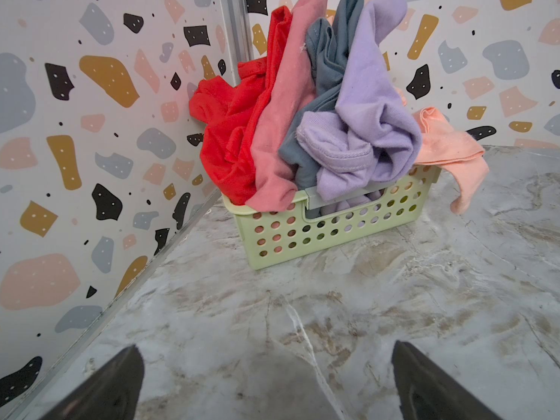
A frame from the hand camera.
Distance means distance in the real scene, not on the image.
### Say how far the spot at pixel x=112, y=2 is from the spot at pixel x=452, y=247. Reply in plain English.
About 16.4 inches apart.

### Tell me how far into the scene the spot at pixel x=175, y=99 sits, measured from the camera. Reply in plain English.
14.0 inches.

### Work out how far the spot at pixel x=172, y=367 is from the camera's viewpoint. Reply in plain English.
Somewhere near 7.5 inches.

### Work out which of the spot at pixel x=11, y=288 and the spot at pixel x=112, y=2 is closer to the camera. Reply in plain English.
The spot at pixel x=11, y=288, by the look of it.

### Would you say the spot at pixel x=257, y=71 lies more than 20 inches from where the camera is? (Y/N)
N

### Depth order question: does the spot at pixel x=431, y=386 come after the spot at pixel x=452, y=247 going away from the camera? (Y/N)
N

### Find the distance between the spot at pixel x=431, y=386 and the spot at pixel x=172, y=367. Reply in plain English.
Approximately 7.3 inches.

